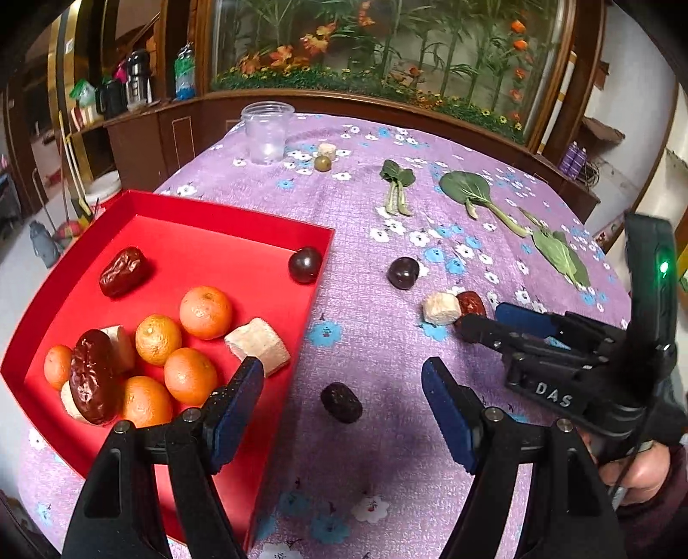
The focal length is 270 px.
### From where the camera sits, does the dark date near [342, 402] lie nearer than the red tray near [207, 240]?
yep

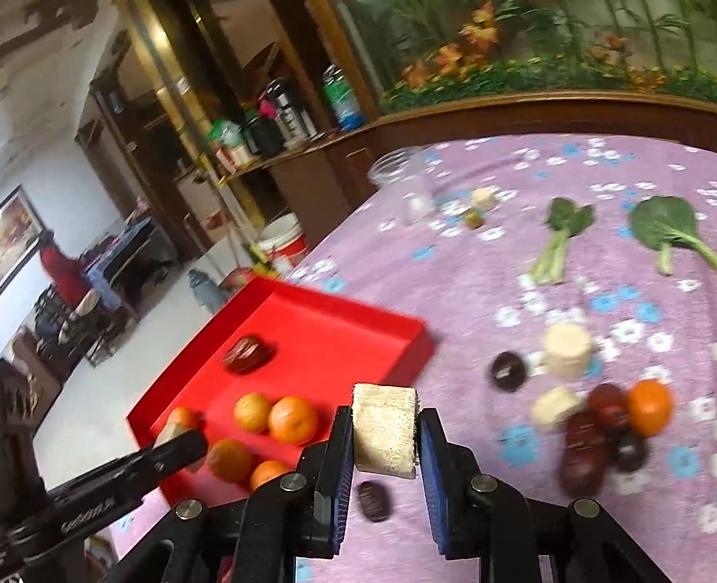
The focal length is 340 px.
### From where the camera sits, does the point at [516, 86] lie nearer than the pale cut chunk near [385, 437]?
nope

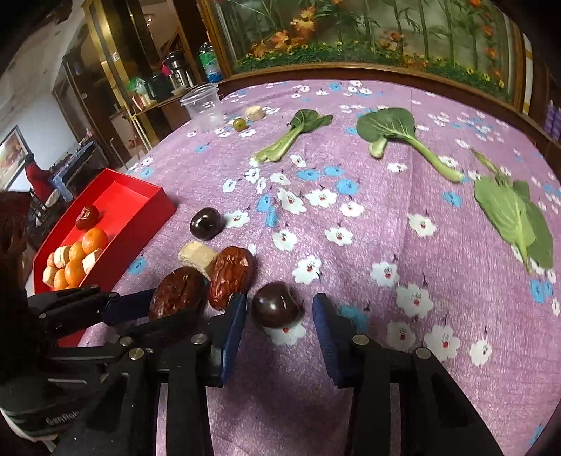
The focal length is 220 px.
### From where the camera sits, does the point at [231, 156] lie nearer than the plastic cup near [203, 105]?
yep

